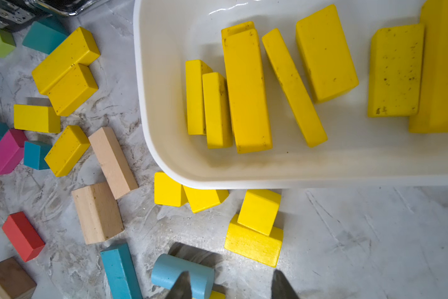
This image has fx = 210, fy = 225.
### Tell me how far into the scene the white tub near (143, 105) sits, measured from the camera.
15.9 cm

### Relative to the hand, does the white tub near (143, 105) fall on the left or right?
left

